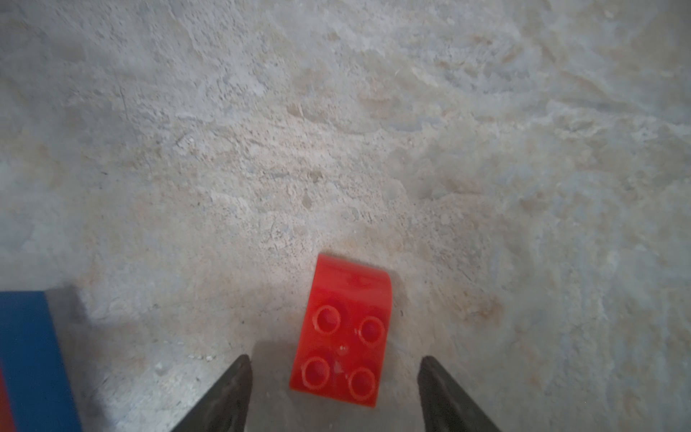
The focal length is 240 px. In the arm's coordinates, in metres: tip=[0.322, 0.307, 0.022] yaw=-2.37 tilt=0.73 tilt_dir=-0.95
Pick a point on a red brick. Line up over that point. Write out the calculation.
Red brick: pixel (344, 329)
Where the gripper would land: (336, 366)
Offset right in the picture ≈ 0.002 m
Offset up in the picture ≈ 0.013 m
Picture right, in the arm's axes = (cos(yaw), sin(yaw)) = (cos(-2.37), sin(-2.37)) = (-0.717, -0.697)
Picture up, in the arm's axes = (-sin(yaw), cos(yaw)) = (0.697, -0.717)
Move = offset right × picture right + offset up × picture up = 0.002 × (-0.717, -0.697) + 0.013 × (0.697, -0.717) = (0.008, -0.011) m
Goal = tip + move = (0.322, 0.307) + (0.008, -0.011) = (0.330, 0.296) m
Distance to move = √(0.008² + (-0.011)²) = 0.014 m
Lined up before the move (within 0.02 m)? 0.014 < 0.02, so yes
